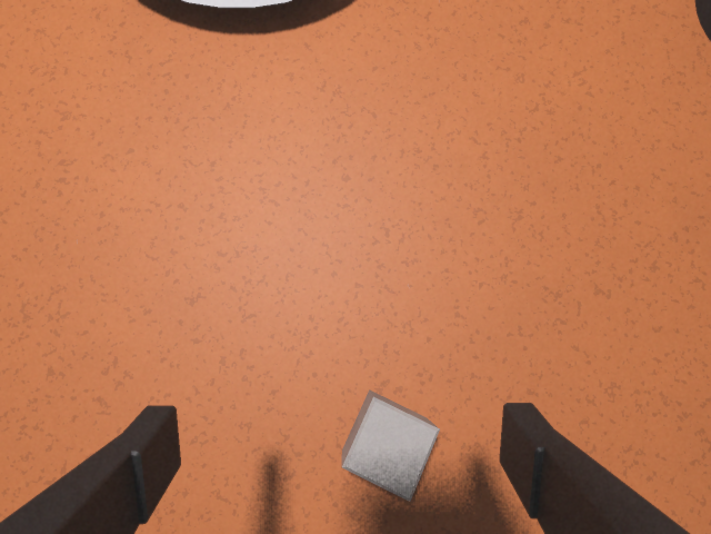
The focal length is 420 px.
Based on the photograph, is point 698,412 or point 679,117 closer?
point 698,412

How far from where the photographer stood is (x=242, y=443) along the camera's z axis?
0.625 feet

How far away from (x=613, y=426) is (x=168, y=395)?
0.686ft

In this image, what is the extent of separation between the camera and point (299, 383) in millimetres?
196

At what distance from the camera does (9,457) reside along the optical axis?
186mm

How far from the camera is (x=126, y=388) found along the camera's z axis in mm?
193

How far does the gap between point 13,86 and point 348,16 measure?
18.2cm

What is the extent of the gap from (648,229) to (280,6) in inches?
9.10

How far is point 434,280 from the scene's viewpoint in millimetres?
207

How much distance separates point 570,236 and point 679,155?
0.256 ft

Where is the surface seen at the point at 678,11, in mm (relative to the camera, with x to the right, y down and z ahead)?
(186, -147, 240)

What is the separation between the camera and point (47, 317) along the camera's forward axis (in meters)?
0.198

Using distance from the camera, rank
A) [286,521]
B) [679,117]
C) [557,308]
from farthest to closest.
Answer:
[679,117]
[557,308]
[286,521]

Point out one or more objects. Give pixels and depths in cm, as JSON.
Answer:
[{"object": "block", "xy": [389, 445], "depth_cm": 16.4}]

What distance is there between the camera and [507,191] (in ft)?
0.711

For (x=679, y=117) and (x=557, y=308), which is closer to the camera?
(x=557, y=308)

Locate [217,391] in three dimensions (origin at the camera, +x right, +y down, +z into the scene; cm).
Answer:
(-6.4, 5.8, 19.4)

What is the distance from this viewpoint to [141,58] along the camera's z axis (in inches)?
8.83
